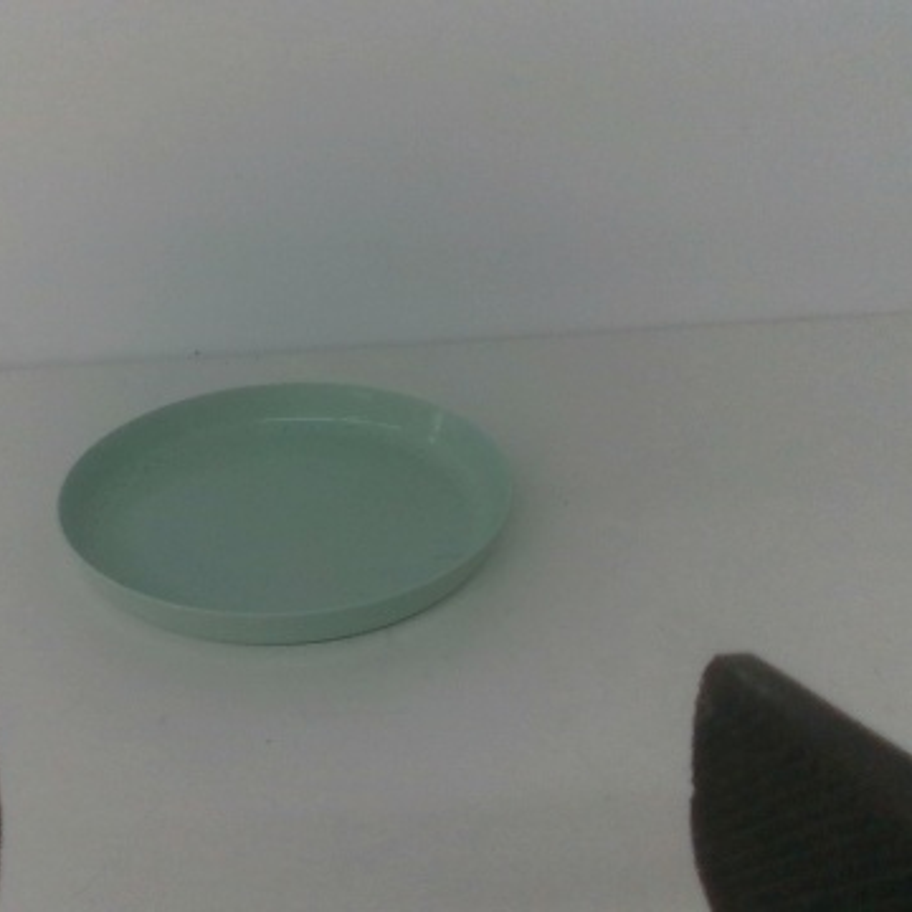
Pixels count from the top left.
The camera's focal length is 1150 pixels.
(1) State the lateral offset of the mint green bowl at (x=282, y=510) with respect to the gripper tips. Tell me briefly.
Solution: Roughly 13 millimetres to the left.
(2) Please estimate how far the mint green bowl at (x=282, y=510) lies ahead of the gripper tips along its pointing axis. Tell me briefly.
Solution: Around 342 millimetres forward.
